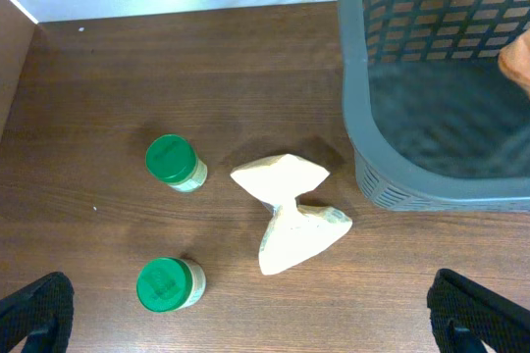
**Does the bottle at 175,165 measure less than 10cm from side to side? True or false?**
true

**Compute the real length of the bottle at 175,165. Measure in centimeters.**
about 9.7cm

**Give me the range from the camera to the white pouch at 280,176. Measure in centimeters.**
about 44.1cm

